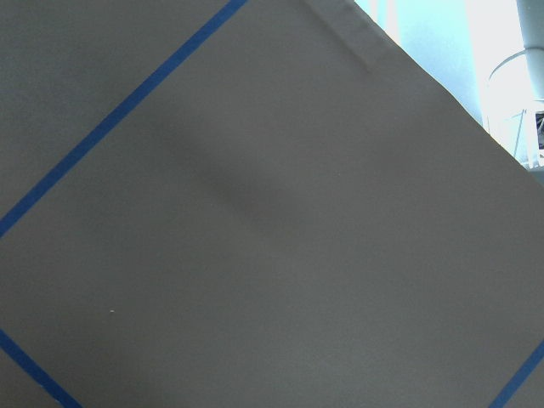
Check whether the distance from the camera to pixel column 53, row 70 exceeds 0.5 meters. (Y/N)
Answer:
N
